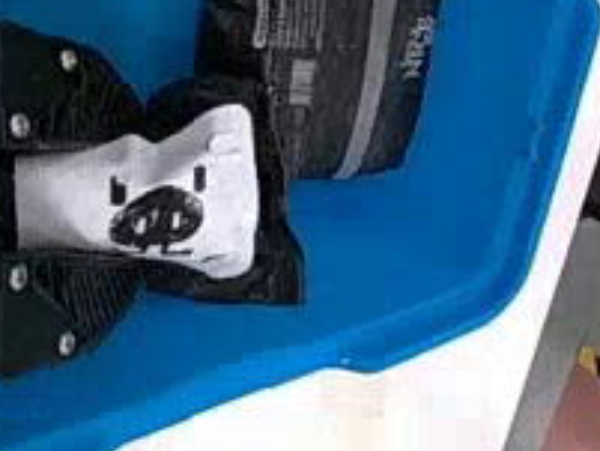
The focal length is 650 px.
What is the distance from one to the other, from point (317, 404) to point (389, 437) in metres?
0.081

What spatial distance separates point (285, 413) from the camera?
0.322 meters

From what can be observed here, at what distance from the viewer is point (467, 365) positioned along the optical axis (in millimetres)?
403

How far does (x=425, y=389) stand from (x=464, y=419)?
68mm

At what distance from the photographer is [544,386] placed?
2.436 m

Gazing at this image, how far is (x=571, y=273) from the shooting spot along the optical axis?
6.932 ft

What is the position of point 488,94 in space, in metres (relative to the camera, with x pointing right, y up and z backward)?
(0.069, 0.049, -0.232)

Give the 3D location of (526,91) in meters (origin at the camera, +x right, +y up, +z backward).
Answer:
(0.079, 0.047, -0.218)

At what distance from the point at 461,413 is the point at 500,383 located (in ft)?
0.120

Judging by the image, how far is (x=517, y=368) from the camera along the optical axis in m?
0.448

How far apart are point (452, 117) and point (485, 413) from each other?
0.277m

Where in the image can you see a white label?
(231, 165)

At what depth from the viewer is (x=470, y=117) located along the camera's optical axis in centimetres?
24.0

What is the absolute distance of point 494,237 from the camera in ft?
0.798

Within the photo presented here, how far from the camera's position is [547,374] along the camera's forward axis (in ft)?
7.877
